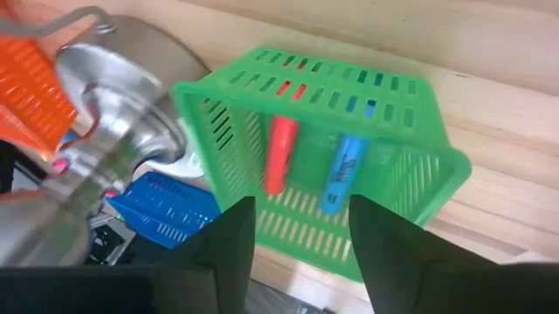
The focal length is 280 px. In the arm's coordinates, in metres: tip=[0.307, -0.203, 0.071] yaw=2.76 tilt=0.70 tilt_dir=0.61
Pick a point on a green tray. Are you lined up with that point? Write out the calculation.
Green tray: at (349, 131)
Going straight down, the gripper lands at: (355, 91)
Error right in the image ≈ 0.007 m, after correcting for the viewing angle (in raw pixels, the point is left of the landing spot)
Error up in the image ≈ 0.028 m, after correcting for the viewing angle (in raw pixels, the point is below the landing spot)
Image right, in the arm's axes = (cos(yaw), sin(yaw)) = (cos(2.76), sin(2.76)) = (-0.928, 0.372)
Image up, in the arm's axes = (-sin(yaw), cos(yaw)) = (-0.372, -0.928)
Move = error right × image right + error up × image up = 0.007 × (-0.928, 0.372) + 0.028 × (-0.372, -0.928) = (-0.017, -0.023) m
New position = tip + move = (0.307, -0.203) + (-0.017, -0.023) = (0.290, -0.226) m
Distance to move = √((-0.017)² + (-0.023)²) = 0.029 m
Lined up (within 0.02 m)? 0.029 ≥ 0.02, so no
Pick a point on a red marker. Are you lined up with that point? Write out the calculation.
Red marker: at (279, 156)
Going straight down, the gripper lands at: (355, 91)
Error right in the image ≈ -0.033 m
Error up in the image ≈ -0.049 m
Image right, in the arm's axes = (cos(yaw), sin(yaw)) = (cos(2.76), sin(2.76)) = (-0.928, 0.372)
Image up, in the arm's axes = (-sin(yaw), cos(yaw)) = (-0.372, -0.928)
Move = error right × image right + error up × image up = -0.033 × (-0.928, 0.372) + (-0.049) × (-0.372, -0.928) = (0.049, 0.033) m
New position = tip + move = (0.307, -0.203) + (0.049, 0.033) = (0.356, -0.170) m
Distance to move = √(0.049² + 0.033²) = 0.059 m
Lined up (within 0.02 m)? 0.059 ≥ 0.02, so no
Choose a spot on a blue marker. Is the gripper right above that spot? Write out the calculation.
Blue marker: at (342, 174)
Going straight down, the gripper lands at: (355, 91)
Error right in the image ≈ 0.009 m, after correcting for the viewing angle (in raw pixels, the point is left of the landing spot)
Error up in the image ≈ -0.048 m
Image right, in the arm's axes = (cos(yaw), sin(yaw)) = (cos(2.76), sin(2.76)) = (-0.928, 0.372)
Image up, in the arm's axes = (-sin(yaw), cos(yaw)) = (-0.372, -0.928)
Move = error right × image right + error up × image up = 0.009 × (-0.928, 0.372) + (-0.048) × (-0.372, -0.928) = (0.010, 0.048) m
New position = tip + move = (0.307, -0.203) + (0.010, 0.048) = (0.317, -0.155) m
Distance to move = √(0.010² + 0.048²) = 0.049 m
Lined up (within 0.02 m)? 0.049 ≥ 0.02, so no
